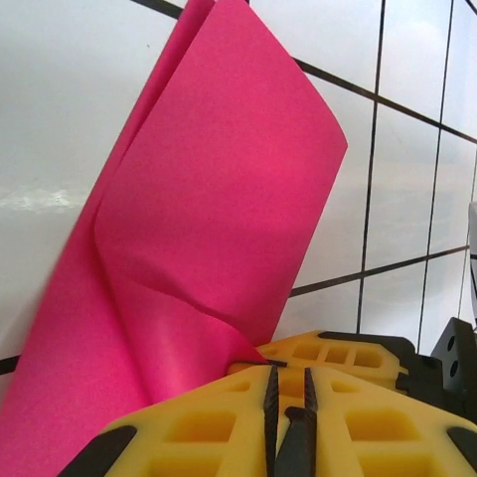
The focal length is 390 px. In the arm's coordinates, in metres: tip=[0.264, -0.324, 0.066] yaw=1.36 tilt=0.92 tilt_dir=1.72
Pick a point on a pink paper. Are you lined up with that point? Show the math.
Pink paper: at (176, 270)
Spot straight below the gripper: (168, 330)
Gap right in the picture ≈ 0.009 m
Gap up in the picture ≈ 0.017 m
Picture right, in the arm's axes = (cos(yaw), sin(yaw)) = (cos(1.36), sin(1.36)) = (0.209, 0.978)
Picture up, in the arm's axes = (-sin(yaw), cos(yaw)) = (-0.978, 0.209)
Move = gap right × picture right + gap up × picture up = 0.009 × (0.209, 0.978) + 0.017 × (-0.978, 0.209) = (-0.015, 0.012) m
Target = tip + move = (0.264, -0.324) + (-0.015, 0.012) = (0.249, -0.312) m
Distance to move = √((-0.015)² + 0.012²) = 0.019 m
Lined up (within 0.02 m)? 0.019 < 0.02, so yes
